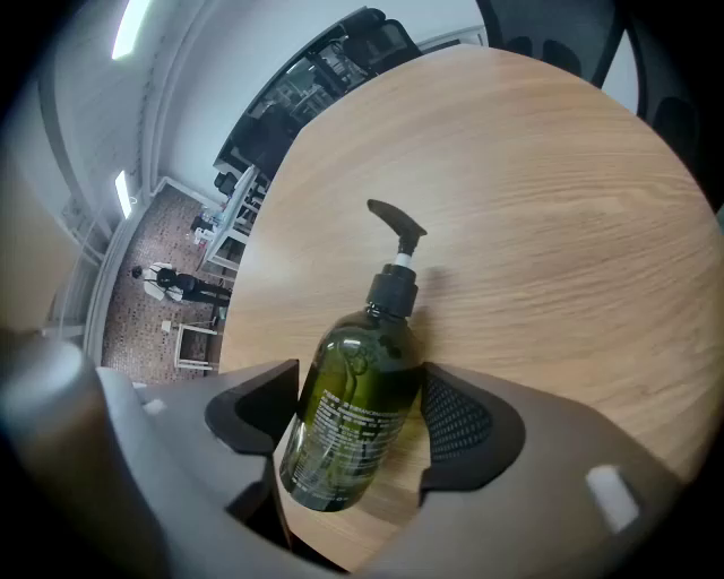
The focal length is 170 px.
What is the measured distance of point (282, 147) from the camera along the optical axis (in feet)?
3.318

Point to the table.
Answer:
[544, 250]

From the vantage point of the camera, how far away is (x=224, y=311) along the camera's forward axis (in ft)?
7.868

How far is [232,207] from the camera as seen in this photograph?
3.384 ft

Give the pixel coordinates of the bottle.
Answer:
(355, 372)

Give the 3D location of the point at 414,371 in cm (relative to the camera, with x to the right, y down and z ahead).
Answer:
(2.4, 4.0, 7.3)

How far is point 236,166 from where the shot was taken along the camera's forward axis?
6.804ft

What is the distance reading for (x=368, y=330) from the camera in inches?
2.77

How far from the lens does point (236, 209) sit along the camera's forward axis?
1.049 meters

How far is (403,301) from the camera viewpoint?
0.253 feet

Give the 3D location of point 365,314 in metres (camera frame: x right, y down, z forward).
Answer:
(0.001, 0.013, 0.076)

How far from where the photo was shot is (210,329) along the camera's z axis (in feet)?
8.880
